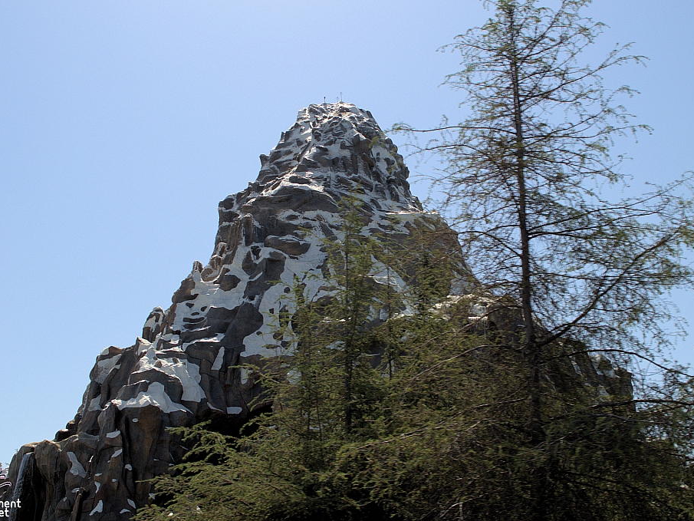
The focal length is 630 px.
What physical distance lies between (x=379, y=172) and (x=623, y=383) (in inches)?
1048

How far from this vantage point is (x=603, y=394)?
4.48m

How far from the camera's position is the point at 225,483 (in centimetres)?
652

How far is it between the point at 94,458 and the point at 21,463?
14.2 feet

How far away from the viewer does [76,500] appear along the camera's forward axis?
1938 centimetres

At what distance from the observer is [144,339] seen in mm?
25111

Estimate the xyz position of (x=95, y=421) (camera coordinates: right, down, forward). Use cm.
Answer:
(-886, 567, 2232)

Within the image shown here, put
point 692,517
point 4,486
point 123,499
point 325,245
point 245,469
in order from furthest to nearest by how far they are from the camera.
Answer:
point 4,486
point 123,499
point 325,245
point 245,469
point 692,517

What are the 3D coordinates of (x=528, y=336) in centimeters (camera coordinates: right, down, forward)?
(134, 56, 464)

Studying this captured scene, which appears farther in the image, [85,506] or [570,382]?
[85,506]

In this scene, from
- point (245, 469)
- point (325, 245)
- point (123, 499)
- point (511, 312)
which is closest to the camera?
point (511, 312)

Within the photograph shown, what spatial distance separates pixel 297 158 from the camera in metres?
30.6

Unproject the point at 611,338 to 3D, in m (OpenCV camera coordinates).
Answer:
(1.87, 0.55, 4.44)

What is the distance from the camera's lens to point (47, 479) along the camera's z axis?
21.5 metres

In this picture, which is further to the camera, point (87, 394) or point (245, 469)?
point (87, 394)

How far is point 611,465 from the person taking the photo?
3.86m

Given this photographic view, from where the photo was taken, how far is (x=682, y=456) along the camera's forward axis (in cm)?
384

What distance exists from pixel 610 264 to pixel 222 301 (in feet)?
68.2

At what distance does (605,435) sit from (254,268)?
2180 cm

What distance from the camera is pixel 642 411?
4013mm

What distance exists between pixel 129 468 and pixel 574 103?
58.7 ft

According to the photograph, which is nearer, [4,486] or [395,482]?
[395,482]

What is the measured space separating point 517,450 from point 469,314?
1.25m
